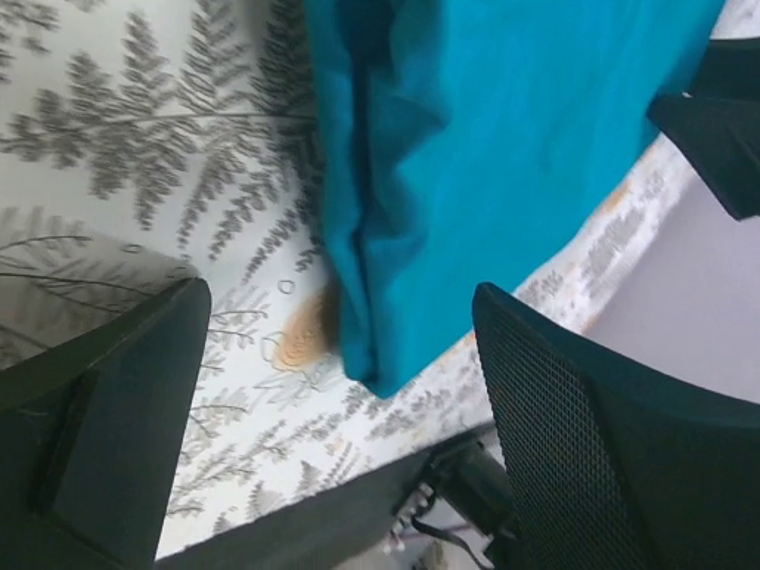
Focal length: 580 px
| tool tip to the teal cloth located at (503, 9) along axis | 0.04 meters |
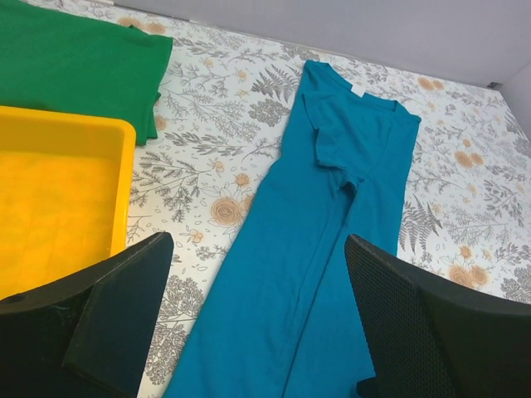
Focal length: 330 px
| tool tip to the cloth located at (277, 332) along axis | 0.04 meters |
